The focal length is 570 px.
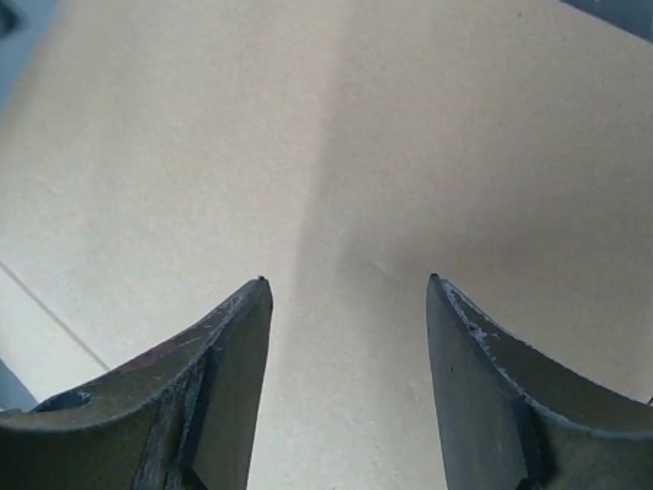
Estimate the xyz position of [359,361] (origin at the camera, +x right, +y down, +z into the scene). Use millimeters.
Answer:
(10, 34, 169)

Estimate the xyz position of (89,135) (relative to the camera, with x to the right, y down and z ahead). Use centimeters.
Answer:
(-8.9, -4.1, 21.8)

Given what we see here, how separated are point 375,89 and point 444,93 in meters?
0.021

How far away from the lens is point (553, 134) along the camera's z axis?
0.482 ft

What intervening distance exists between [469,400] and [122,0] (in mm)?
195

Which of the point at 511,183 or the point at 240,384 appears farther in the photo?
the point at 511,183

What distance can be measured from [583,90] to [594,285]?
0.167 feet

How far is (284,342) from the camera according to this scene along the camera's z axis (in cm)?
17.9

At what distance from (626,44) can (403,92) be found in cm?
6.1

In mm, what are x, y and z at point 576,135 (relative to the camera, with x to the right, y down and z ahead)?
(66, -29, 144)

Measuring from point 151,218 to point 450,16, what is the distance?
12.1cm

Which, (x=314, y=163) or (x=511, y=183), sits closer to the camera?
(x=511, y=183)

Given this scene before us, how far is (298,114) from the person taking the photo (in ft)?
0.593

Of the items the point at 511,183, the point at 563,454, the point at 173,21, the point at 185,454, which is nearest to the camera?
the point at 563,454

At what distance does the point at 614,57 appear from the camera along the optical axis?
13.9cm

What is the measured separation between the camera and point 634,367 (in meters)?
0.141

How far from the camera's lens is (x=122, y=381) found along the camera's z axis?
0.280ft

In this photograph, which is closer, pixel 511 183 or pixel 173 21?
pixel 511 183

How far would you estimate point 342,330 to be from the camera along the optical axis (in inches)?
6.70

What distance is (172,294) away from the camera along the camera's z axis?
0.659 feet

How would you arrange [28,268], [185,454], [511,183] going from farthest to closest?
[28,268]
[511,183]
[185,454]

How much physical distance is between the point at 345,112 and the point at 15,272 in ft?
0.503

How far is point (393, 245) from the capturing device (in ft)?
0.535
